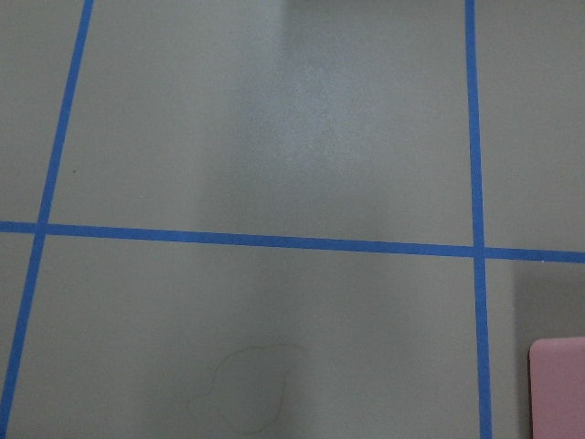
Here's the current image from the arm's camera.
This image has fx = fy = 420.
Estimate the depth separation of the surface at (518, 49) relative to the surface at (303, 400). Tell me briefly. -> About 0.073 metres further away.
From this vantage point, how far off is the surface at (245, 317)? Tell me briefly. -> About 0.371 metres from the camera.
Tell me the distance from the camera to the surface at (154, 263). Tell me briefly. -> Maybe 0.382 metres.
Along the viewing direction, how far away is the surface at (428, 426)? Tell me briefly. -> Close to 0.349 metres.
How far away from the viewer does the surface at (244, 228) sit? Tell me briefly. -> Approximately 0.389 metres.
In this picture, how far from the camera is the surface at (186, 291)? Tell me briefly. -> Roughly 0.376 metres.
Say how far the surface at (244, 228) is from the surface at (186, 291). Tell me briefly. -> 0.076 metres or so.
